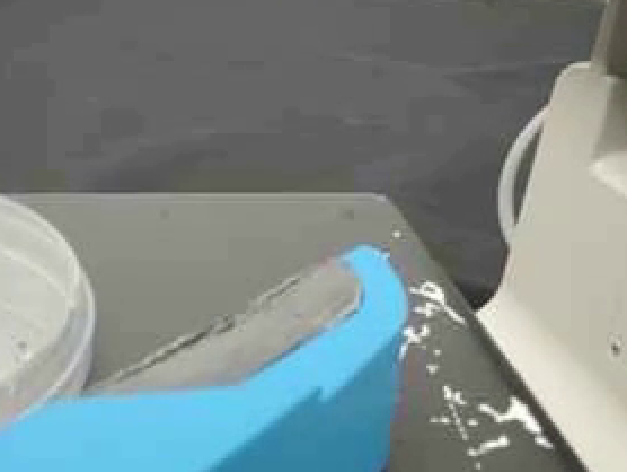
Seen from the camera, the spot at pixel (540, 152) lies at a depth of 40.2 centimeters.
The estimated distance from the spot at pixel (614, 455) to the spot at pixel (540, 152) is 12.0 centimeters.
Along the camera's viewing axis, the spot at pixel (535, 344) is 39.6 centimeters out.
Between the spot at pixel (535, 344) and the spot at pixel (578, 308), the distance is 2.5 centimeters.
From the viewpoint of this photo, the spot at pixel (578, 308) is 38.1 centimeters away.
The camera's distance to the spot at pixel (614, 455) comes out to 35.2 centimeters.
